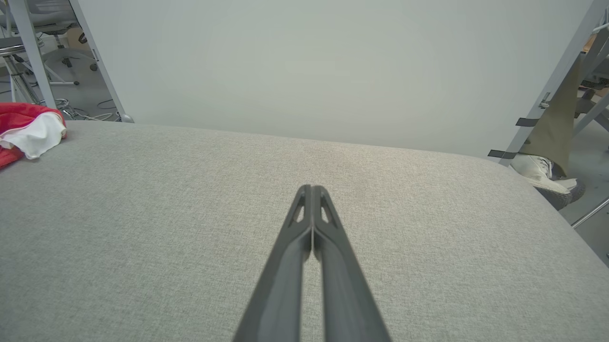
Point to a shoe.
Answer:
[542,174]

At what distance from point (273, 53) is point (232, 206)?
43.8 cm

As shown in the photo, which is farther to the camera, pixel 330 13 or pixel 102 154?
pixel 330 13

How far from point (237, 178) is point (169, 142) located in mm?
185

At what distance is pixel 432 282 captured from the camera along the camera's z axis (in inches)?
9.14

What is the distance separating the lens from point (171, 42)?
618mm

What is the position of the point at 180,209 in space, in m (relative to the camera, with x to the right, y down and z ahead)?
(-0.156, 0.050, 0.291)

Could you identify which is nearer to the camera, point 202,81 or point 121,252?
point 121,252

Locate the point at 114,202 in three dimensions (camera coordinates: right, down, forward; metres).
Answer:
(-0.246, 0.042, 0.296)

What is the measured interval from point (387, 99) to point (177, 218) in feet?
1.735

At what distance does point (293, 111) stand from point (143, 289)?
0.539 metres

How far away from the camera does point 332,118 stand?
2.124 ft

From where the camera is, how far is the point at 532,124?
54.3cm

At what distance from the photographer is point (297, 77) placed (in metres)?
0.600

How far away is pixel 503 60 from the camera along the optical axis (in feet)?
1.578

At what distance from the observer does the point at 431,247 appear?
0.265m

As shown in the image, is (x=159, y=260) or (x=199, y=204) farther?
(x=199, y=204)

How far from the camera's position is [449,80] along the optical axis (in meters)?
0.528
